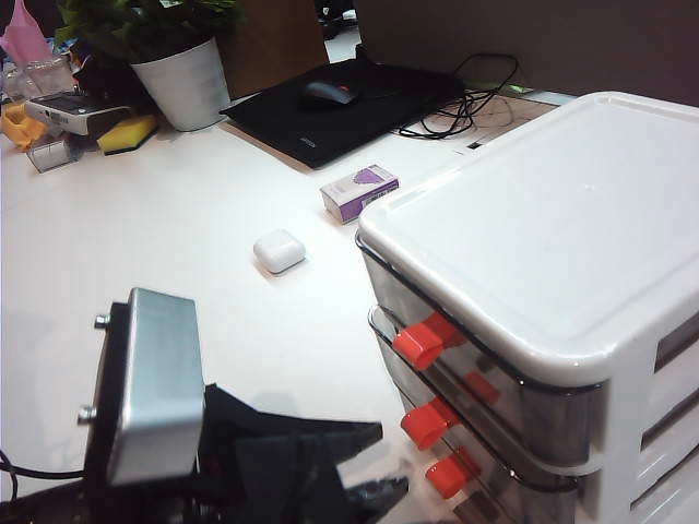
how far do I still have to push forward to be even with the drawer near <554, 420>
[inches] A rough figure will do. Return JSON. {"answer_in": 2}
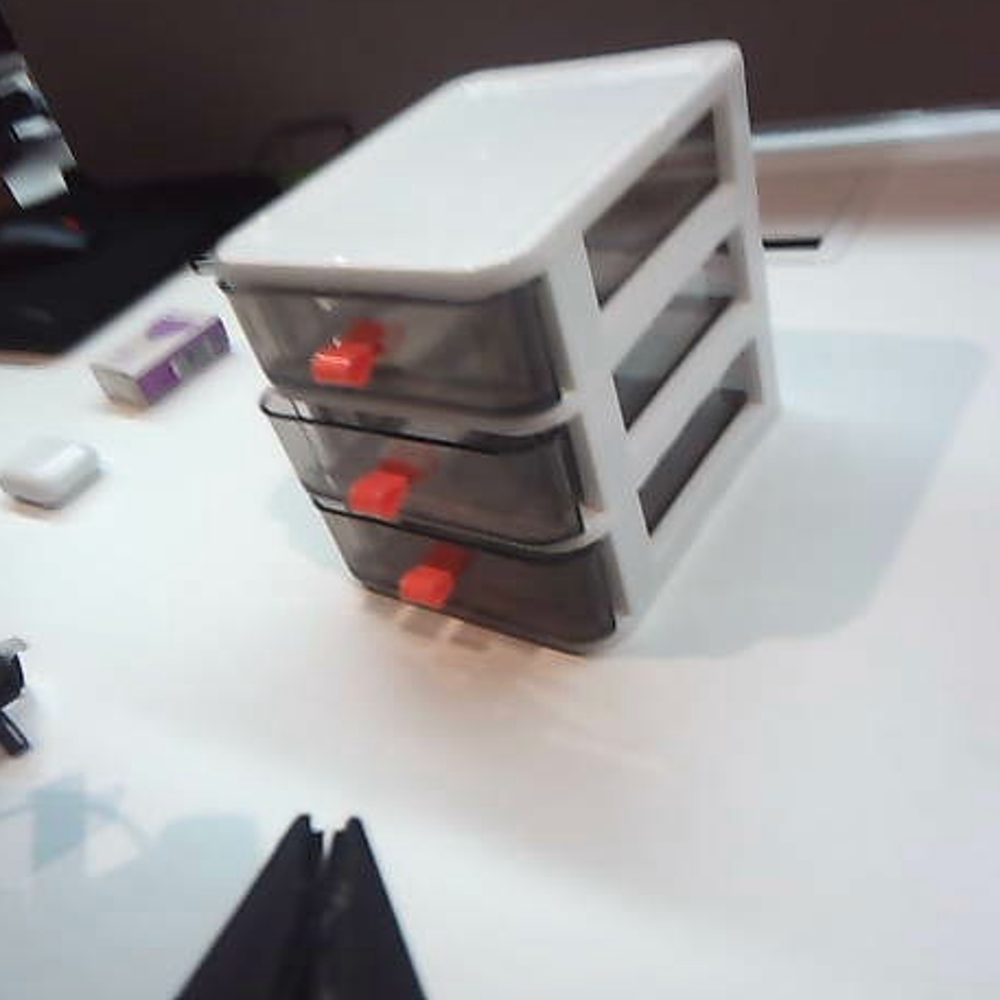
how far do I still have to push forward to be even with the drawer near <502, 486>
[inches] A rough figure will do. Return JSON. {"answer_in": 8}
